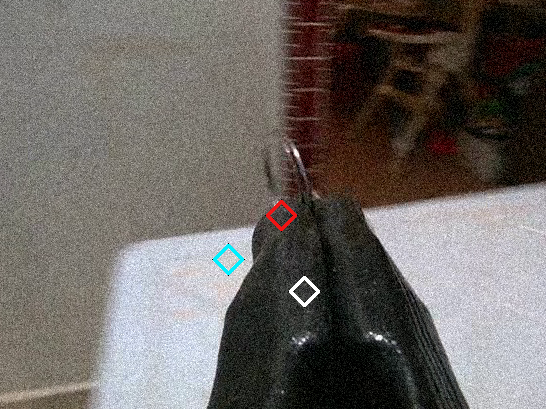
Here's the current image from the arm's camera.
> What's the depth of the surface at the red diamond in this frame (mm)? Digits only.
86
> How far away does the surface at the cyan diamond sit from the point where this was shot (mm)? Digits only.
310
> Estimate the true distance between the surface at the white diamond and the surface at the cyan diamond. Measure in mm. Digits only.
253
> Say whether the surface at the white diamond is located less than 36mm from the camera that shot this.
No.
